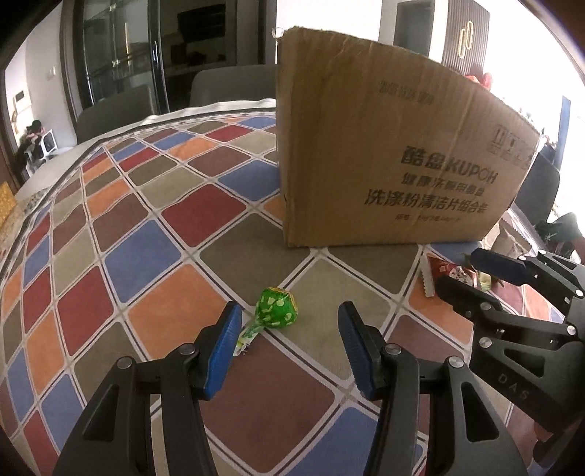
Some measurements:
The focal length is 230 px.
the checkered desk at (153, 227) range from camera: 7.4 inches
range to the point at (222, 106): 18.7 inches
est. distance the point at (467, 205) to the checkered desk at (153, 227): 11.2 inches
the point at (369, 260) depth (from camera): 6.8 inches
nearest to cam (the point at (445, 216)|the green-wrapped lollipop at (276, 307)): the green-wrapped lollipop at (276, 307)
